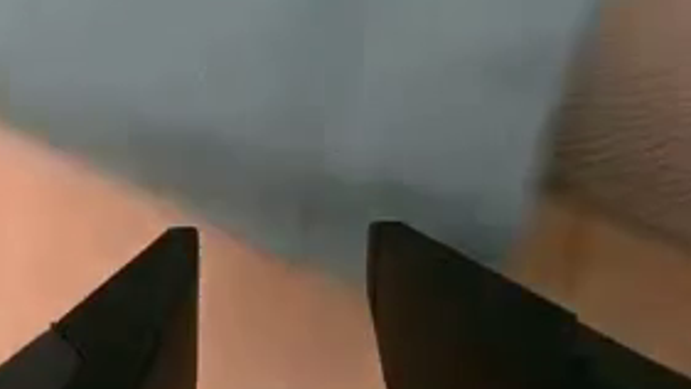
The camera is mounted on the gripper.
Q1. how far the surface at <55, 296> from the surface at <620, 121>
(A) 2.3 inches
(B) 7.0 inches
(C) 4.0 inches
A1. (C) 4.0 inches

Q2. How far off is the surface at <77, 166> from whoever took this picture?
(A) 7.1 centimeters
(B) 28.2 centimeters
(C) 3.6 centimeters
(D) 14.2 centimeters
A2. (D) 14.2 centimeters

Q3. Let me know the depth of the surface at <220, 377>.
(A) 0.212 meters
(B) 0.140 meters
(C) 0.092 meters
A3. (B) 0.140 meters

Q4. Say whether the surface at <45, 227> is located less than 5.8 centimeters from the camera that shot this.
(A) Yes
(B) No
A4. (B) No

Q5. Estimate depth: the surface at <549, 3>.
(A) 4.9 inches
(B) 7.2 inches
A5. (A) 4.9 inches

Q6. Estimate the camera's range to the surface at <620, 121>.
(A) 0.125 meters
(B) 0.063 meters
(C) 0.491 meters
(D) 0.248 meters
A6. (A) 0.125 meters

